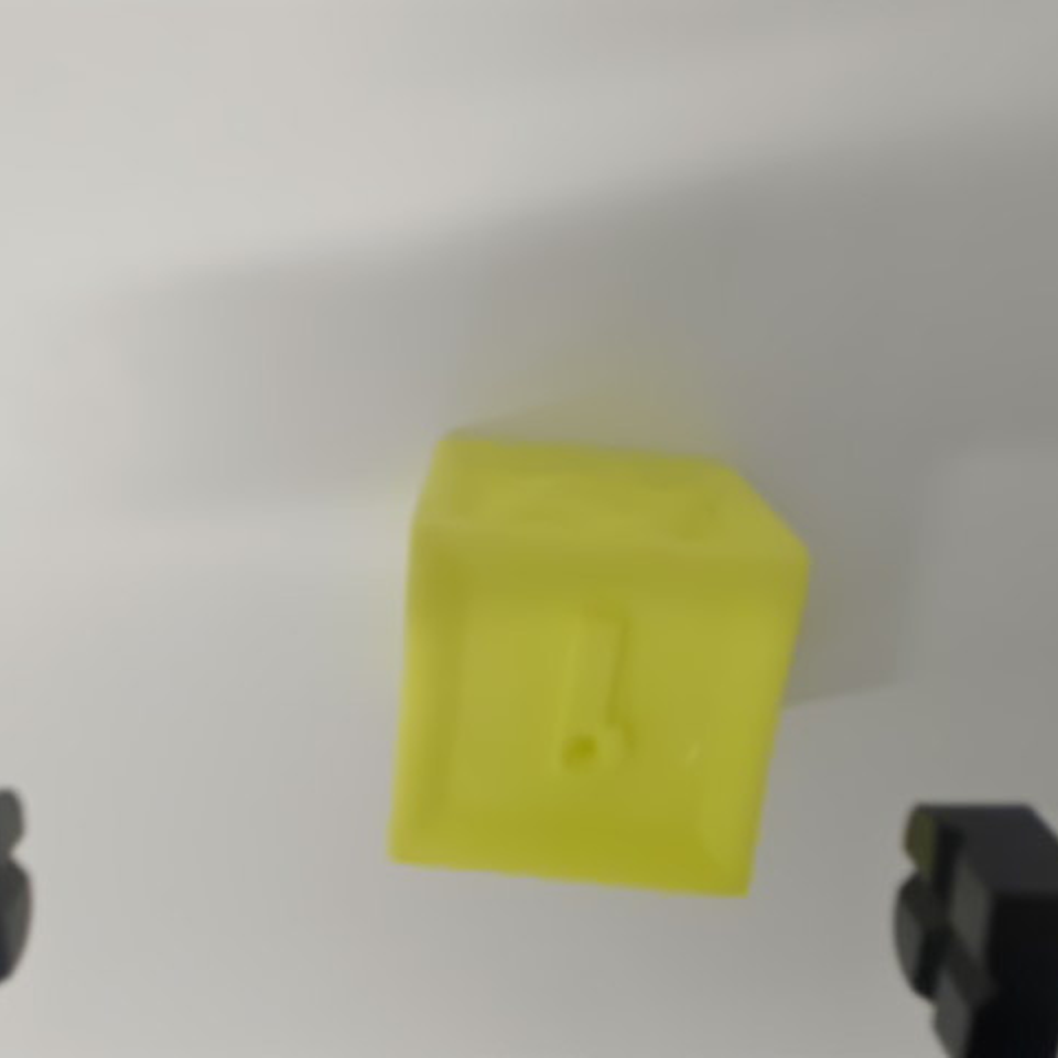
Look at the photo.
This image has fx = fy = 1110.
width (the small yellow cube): 2.0 in
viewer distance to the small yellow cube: 6.0 in
